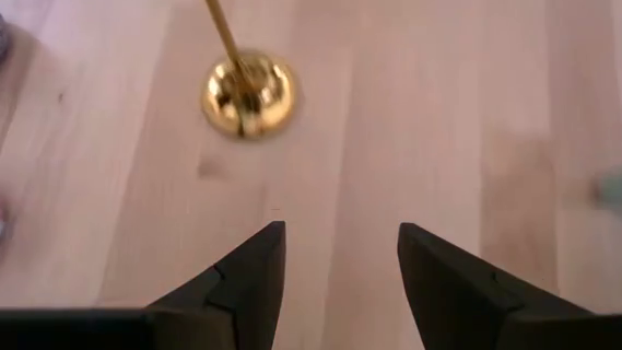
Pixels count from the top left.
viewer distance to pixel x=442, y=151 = 237 millimetres
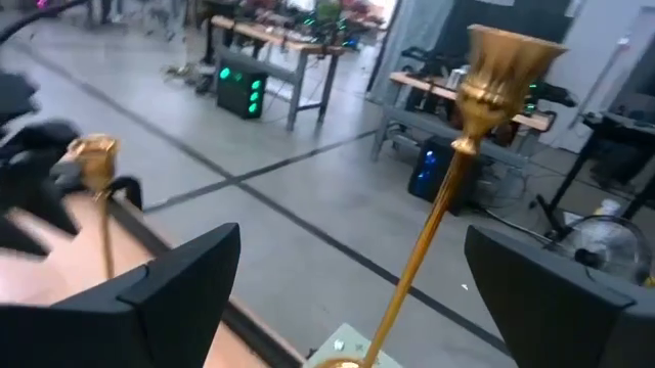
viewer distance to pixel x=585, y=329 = 64 millimetres
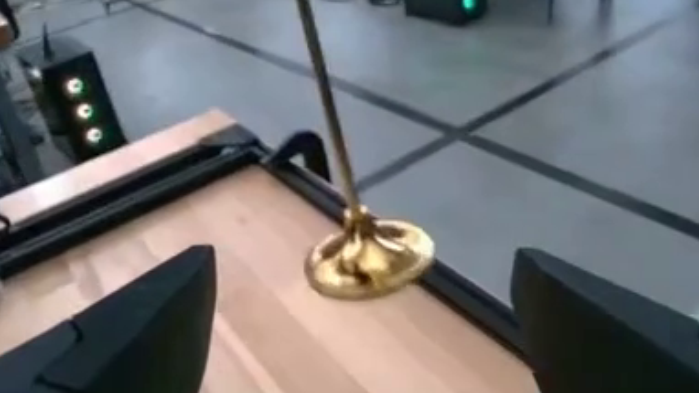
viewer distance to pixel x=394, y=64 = 3066 millimetres
